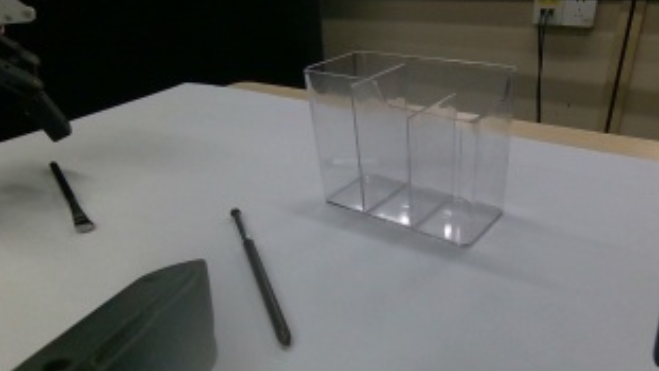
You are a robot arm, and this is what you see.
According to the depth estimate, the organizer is twenty-seven centimetres from the camera.
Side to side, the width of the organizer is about thirteen centimetres.
